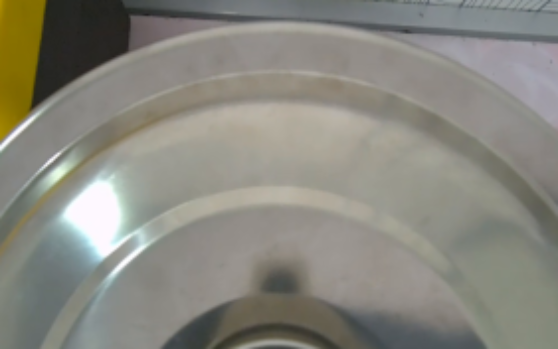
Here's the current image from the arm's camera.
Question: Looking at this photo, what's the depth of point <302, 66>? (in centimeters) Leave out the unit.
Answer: 13.6

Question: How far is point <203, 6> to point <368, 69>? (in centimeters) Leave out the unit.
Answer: 27.3

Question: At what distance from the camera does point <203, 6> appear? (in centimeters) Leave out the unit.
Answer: 36.5

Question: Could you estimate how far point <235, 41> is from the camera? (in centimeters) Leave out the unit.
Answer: 14.1

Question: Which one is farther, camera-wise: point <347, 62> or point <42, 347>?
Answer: point <347, 62>

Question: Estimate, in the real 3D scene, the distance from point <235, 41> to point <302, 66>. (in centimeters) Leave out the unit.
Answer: 2.6

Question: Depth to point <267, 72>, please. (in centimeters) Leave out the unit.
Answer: 13.6

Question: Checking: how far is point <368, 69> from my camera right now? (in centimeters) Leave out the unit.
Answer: 13.6

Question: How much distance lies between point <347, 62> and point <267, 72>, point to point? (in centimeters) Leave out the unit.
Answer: 2.8

